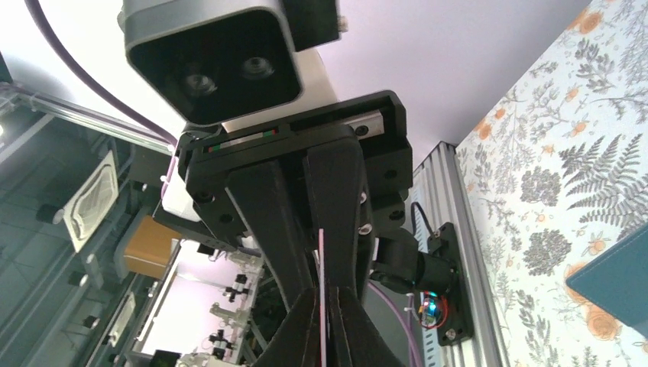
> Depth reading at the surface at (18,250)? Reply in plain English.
Relative to the camera, the surface at (18,250) sits at a depth of 127.6 in.
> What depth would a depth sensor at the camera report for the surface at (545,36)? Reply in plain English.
The surface at (545,36) has a depth from the camera of 20.7 in.
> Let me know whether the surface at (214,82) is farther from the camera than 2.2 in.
Yes
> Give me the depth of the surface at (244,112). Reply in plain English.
In this image, the depth of the surface at (244,112) is roughly 4.6 in.
